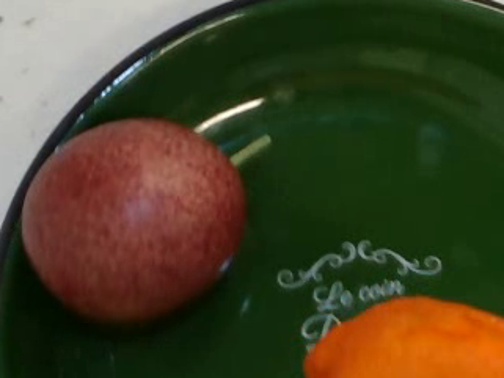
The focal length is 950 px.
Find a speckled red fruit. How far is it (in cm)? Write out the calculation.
Location: (134, 209)
Edge pixels: (35, 268), (234, 168)
Size in the image = sqrt((234 - 35)^2 + (268 - 168)^2) = 223 px
Physical size: about 6.5 cm
Depth = focal length * physical size / size in the image = 950 * 6.5 / 223 = 27.7 cm
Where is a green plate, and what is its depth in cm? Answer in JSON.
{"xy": [427, 145], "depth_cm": 32.6}
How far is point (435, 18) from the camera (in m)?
0.311
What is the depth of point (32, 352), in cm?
29.8
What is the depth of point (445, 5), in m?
0.308
